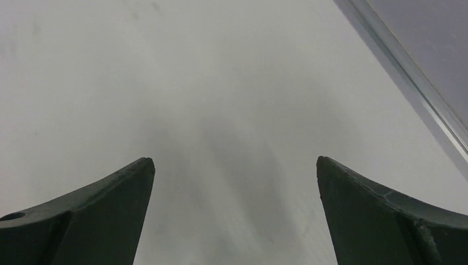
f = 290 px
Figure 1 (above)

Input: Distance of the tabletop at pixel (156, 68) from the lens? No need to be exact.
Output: approximately 9 in
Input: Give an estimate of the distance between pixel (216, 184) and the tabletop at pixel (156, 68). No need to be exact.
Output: approximately 4 in
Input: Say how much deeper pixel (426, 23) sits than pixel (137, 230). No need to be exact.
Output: approximately 6 in
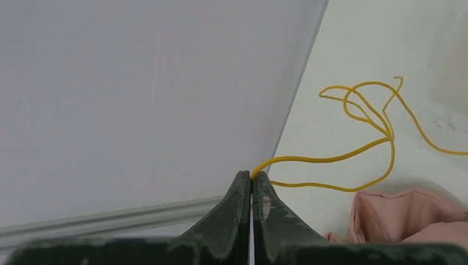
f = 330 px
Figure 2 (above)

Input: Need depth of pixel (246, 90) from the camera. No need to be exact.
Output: approximately 21 in
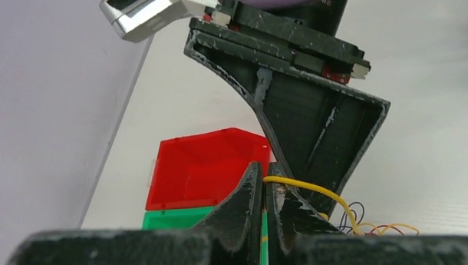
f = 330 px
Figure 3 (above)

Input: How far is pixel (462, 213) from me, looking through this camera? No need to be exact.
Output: approximately 15 in
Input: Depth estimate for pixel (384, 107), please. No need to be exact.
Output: approximately 6 in
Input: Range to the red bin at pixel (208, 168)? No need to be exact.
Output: approximately 24 in
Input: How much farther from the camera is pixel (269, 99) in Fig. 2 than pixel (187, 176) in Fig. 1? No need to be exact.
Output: 15 in
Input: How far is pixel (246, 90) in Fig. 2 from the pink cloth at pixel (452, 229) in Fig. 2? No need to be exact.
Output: approximately 14 in
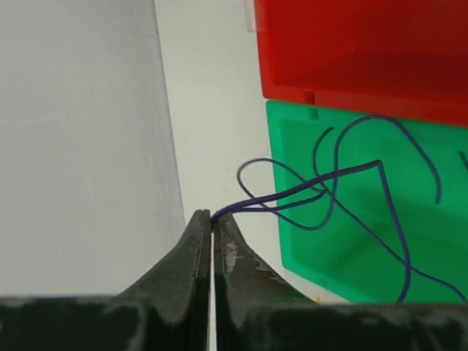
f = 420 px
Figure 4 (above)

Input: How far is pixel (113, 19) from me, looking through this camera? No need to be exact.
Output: approximately 17 in
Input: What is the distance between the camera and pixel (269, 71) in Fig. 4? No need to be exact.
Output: approximately 9 in
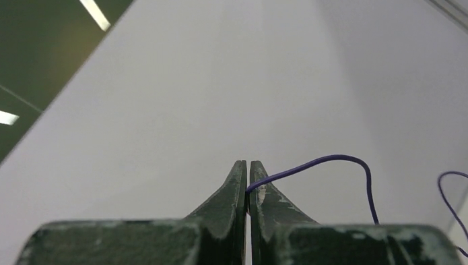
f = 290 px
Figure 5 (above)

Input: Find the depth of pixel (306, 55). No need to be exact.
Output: approximately 28 in
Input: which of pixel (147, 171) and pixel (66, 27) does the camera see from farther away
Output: pixel (66, 27)
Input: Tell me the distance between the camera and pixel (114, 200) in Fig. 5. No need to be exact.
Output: approximately 25 in
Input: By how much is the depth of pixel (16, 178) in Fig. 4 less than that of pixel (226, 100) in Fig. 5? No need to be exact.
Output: 10 in
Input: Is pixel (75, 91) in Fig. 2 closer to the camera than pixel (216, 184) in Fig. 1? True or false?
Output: false
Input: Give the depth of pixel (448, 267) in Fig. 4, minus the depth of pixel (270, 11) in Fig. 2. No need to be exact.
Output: -9 in
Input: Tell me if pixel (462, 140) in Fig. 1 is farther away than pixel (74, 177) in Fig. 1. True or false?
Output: true
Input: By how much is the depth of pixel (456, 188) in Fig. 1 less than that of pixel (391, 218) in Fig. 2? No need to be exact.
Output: 6 in
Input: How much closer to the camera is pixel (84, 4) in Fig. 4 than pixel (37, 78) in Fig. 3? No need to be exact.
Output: 10 in
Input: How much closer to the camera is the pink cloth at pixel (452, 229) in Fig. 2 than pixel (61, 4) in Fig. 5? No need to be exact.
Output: 62 in
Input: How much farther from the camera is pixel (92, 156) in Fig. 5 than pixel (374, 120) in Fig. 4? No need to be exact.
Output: 17 in
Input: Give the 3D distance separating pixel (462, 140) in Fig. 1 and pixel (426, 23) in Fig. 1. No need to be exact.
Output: approximately 5 in
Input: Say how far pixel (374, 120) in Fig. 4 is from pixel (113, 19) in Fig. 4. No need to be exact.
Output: approximately 13 in
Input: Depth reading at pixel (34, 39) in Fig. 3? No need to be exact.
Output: approximately 26 in
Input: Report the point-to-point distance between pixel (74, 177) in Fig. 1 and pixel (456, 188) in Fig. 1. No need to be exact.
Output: approximately 11 in
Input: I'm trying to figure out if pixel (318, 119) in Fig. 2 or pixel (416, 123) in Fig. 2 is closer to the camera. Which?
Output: pixel (416, 123) in Fig. 2
